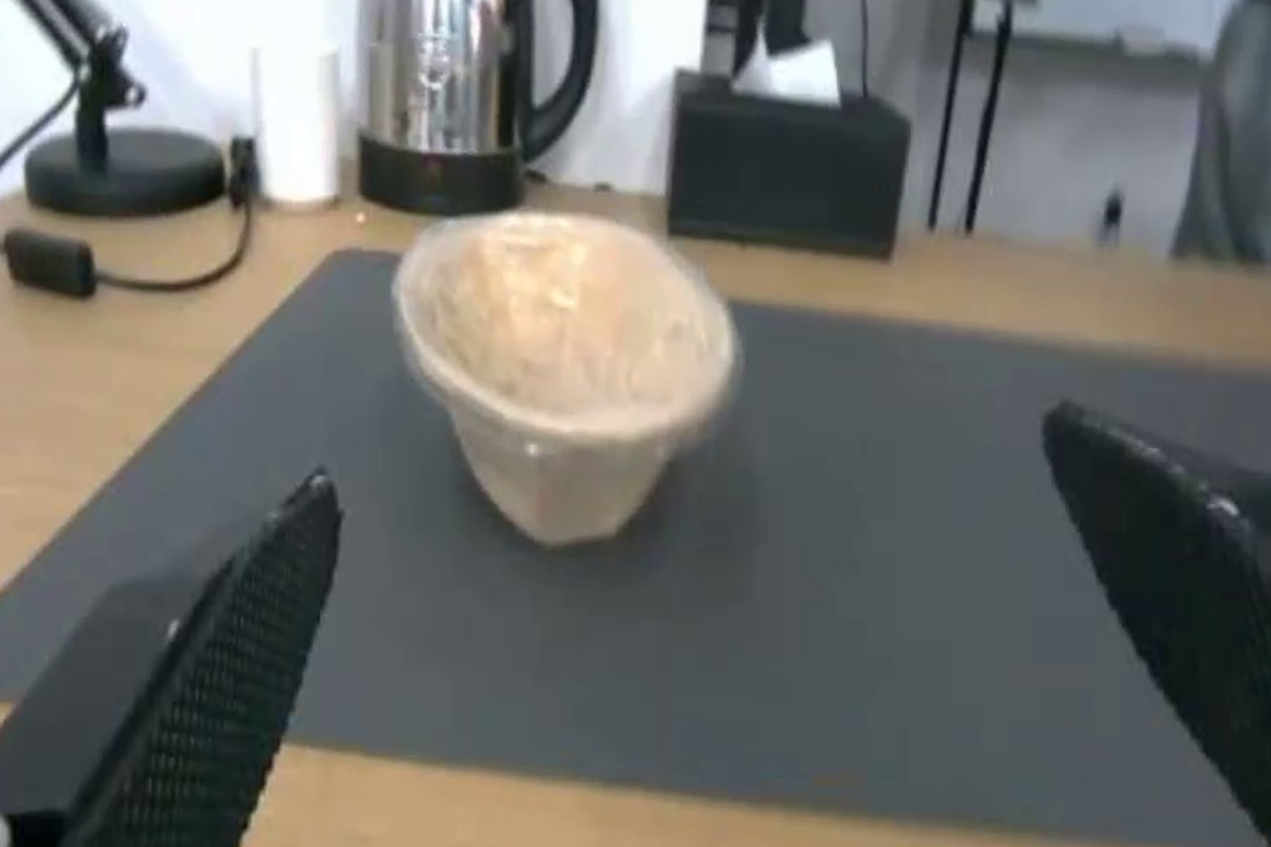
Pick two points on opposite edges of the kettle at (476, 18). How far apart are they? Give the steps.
Physical size ≈ 19.9 cm
Endpoints: (361, 13), (596, 25)
Apparent size = √((596 - 361)² + (25 - 13)²) = 235 px
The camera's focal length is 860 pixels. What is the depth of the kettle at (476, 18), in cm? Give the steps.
Depth = focal length · physical size / apparent size = 860 · 19.9 / 235 = 72.8 cm
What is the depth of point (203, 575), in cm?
9.0
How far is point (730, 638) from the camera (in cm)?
32.2
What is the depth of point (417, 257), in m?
0.406
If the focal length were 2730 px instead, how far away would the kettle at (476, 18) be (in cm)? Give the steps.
Depth = focal length · physical size / apparent size = 2730 · 19.9 / 235 = 231.2 cm
